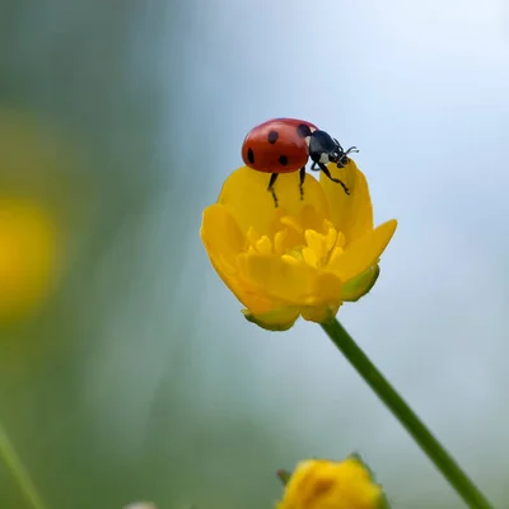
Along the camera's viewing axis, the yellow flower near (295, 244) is 0.107 meters out.
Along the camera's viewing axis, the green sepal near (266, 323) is 0.099 meters out.
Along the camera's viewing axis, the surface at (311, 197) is 0.108 meters out.
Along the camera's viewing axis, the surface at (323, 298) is 0.097 meters out.
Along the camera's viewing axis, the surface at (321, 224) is 0.107 meters out.
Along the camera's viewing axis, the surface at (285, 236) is 0.107 meters out.
